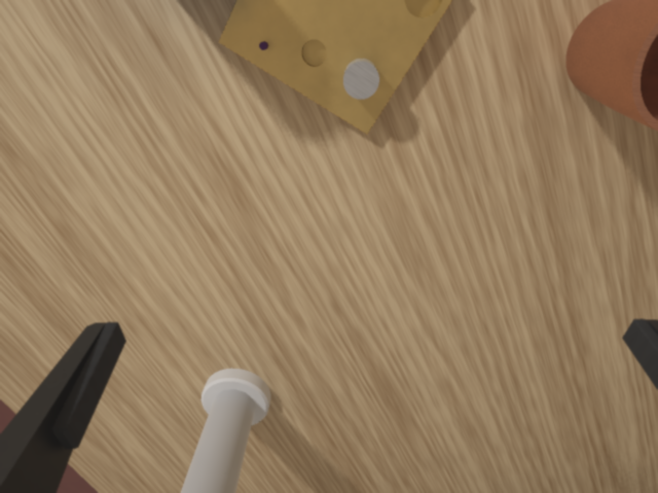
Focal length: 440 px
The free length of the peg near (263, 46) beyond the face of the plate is 0.008 m.
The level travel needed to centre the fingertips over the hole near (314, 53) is 0.051 m.
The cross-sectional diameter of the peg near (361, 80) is 0.030 m.
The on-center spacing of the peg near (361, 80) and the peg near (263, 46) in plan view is 0.087 m.
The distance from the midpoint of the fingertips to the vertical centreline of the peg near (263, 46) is 0.091 m.
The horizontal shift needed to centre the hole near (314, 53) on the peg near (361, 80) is 0.045 m.
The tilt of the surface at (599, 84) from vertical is 3 deg.
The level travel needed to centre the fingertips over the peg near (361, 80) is 0.010 m.
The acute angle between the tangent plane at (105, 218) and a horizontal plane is 0 deg.
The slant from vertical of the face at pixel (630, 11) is 3 deg.
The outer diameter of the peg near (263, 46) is 0.007 m.
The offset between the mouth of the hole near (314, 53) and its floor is 0.008 m.
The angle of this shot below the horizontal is 62 deg.
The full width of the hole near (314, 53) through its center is 0.022 m.
